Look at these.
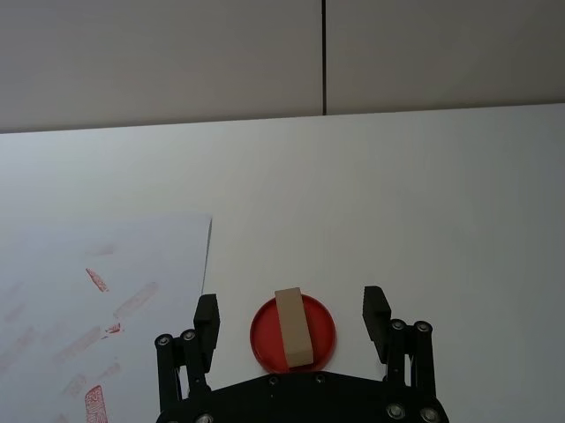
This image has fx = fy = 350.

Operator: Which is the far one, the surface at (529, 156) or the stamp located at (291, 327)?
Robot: The surface at (529, 156).
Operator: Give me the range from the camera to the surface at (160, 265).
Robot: 32.6 centimetres.
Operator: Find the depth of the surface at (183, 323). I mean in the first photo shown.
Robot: 28.5 centimetres.
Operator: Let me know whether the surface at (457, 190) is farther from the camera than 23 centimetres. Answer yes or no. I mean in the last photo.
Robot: Yes.
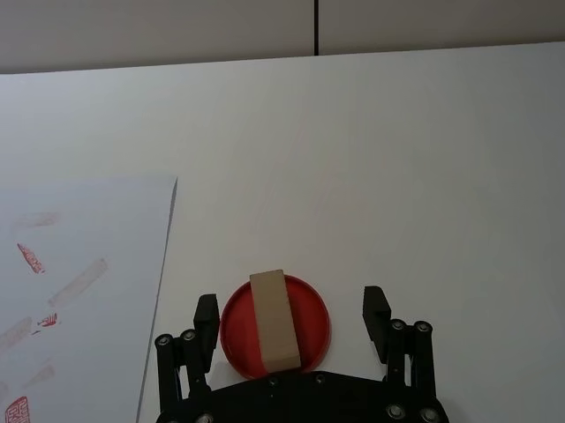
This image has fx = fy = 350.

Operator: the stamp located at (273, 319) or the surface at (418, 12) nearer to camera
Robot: The stamp located at (273, 319).
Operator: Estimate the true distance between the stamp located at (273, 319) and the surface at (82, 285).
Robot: 14.6 centimetres.
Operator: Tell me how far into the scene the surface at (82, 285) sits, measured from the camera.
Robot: 24.0 centimetres.
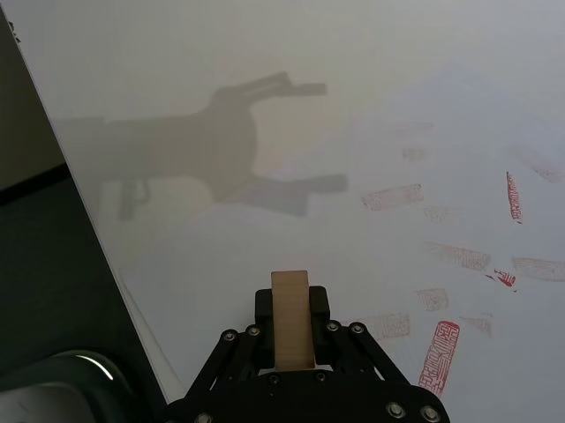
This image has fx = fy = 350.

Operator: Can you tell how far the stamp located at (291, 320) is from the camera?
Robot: 16.0 centimetres.
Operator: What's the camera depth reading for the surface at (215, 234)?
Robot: 21.2 centimetres.
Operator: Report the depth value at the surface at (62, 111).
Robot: 25.7 centimetres.
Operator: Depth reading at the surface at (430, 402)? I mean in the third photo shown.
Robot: 10.3 centimetres.
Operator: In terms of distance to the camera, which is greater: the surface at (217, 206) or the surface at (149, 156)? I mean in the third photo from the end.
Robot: The surface at (149, 156).
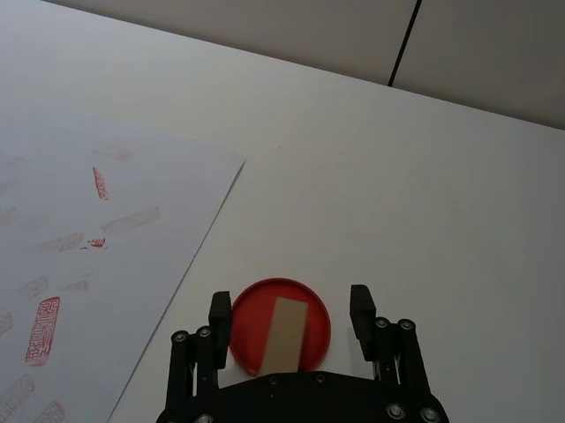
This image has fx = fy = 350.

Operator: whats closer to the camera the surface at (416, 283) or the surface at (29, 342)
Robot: The surface at (29, 342).
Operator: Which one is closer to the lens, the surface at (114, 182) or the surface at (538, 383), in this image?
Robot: The surface at (538, 383).
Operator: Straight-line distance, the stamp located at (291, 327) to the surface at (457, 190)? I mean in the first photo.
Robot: 23.5 centimetres.
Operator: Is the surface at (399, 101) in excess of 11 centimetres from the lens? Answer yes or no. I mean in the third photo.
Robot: Yes.
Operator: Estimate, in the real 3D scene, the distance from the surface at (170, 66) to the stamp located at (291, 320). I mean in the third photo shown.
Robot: 21.9 centimetres.
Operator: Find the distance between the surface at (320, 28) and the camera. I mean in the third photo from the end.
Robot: 35.8 centimetres.
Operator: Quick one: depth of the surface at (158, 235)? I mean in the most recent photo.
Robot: 26.4 centimetres.
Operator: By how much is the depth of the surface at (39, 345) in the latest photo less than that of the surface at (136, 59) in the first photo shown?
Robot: 20.1 centimetres.
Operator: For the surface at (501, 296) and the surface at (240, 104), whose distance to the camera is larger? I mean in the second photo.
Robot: The surface at (240, 104).
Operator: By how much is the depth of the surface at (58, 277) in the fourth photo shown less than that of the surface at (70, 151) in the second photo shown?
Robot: 8.2 centimetres.
